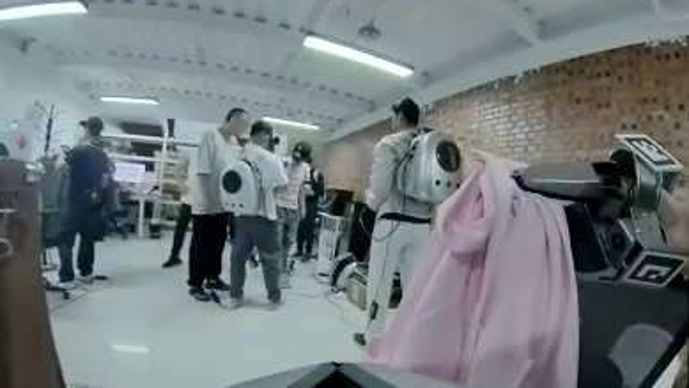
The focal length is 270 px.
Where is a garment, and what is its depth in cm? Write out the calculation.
Location: (259, 232)
Endpoints: (231, 258), (280, 258)
Size in pixels = 280 - 231 = 49 px
Actual size: about 44.7 cm
Distance from the camera = focal length * actual size / size in pixels = 270 * 44.7 / 49 = 246.3 cm
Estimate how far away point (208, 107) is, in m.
4.917
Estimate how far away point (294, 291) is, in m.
2.889
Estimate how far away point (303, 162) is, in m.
2.906
